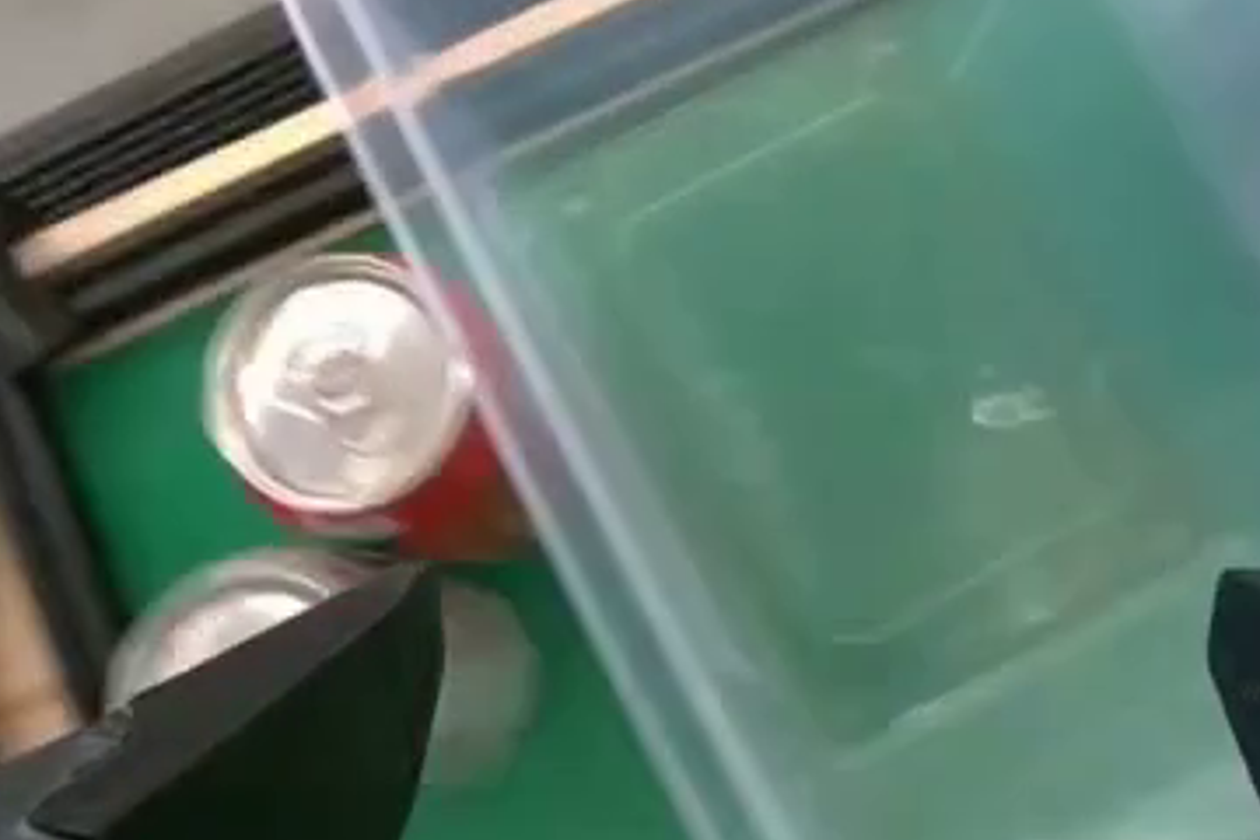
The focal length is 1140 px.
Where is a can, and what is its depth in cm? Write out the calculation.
Position in the image: (344, 425)
Edge pixels: (296, 264), (388, 539)
Span in pixels = √((388 − 296)² + (539 − 264)²) = 290 px
Actual span ≈ 6.5 cm
Distance from the camera = focal length × actual span / span in pixels = 1140 × 6.5 / 290 = 25.6 cm
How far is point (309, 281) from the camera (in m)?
0.25
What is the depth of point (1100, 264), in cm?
36.9
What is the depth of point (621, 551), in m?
0.22
